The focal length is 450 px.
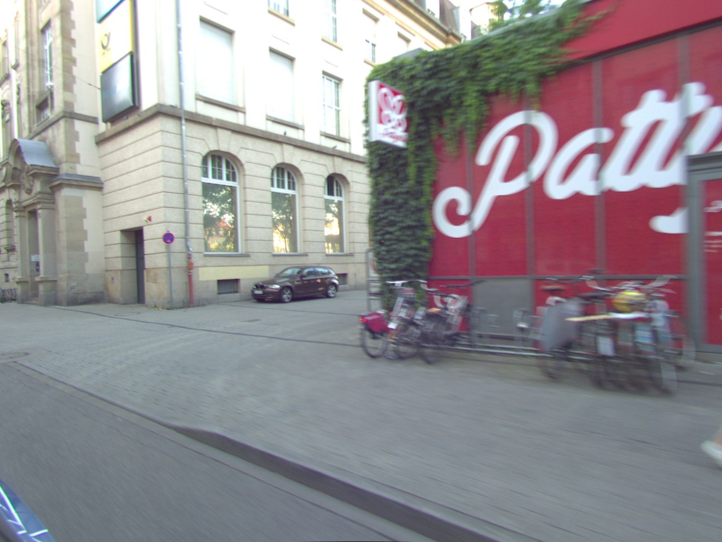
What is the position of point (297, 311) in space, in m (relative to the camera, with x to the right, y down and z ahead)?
(-2.12, 1.32, 14.94)

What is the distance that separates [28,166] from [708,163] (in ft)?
81.2

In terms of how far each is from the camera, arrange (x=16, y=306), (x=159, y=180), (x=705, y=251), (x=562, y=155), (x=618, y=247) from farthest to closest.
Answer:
(x=16, y=306) > (x=159, y=180) > (x=562, y=155) > (x=618, y=247) > (x=705, y=251)

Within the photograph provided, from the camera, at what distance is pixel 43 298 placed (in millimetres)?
19216

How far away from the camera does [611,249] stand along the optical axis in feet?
21.4

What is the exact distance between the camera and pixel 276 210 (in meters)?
21.1

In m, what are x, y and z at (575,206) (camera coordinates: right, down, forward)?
(3.24, -0.95, 6.80)

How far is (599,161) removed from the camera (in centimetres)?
656

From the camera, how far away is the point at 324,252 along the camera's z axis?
2265cm

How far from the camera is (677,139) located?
19.7ft

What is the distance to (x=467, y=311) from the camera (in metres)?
6.93

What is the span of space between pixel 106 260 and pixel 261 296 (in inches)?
304

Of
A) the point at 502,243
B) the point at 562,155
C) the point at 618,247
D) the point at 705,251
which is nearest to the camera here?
the point at 705,251

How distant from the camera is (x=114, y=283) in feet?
62.7

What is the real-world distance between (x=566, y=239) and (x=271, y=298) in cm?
1241

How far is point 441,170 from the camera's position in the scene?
8249 mm

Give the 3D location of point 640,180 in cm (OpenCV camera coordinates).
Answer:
(389, -122, 627)

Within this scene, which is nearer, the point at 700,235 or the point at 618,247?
the point at 700,235

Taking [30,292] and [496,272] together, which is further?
[30,292]

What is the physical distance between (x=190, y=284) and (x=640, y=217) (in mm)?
14802

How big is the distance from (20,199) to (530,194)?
2384 cm

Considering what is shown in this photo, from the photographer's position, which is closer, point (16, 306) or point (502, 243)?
point (502, 243)

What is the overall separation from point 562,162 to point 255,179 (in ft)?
49.0
